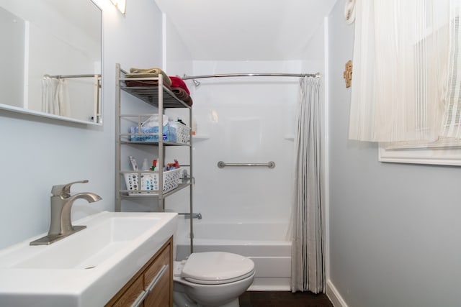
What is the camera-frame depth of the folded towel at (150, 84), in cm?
129.3
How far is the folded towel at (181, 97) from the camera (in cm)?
154.8
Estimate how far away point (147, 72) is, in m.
1.241
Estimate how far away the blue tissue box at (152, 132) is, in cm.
131.9
